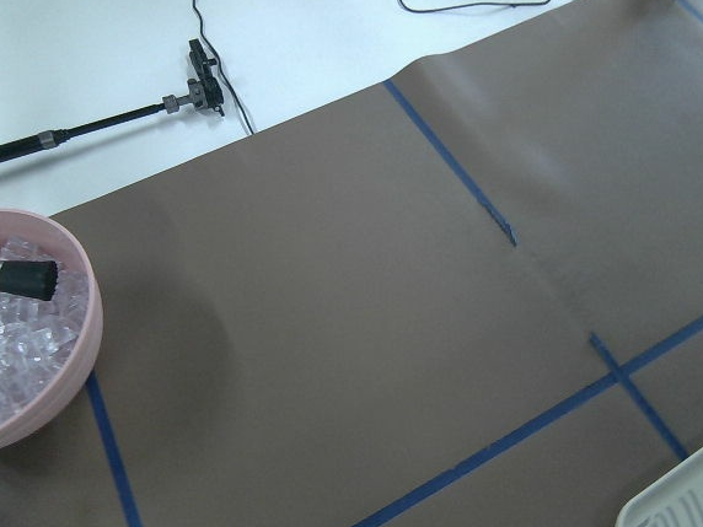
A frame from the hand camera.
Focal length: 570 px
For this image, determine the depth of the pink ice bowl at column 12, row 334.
About 47cm.
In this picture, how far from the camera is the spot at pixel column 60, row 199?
About 58cm.
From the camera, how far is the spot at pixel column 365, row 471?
About 46cm.
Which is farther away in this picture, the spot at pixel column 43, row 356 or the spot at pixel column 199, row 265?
The spot at pixel column 199, row 265.
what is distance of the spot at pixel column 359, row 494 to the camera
About 45cm.
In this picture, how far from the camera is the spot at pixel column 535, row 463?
About 46cm.
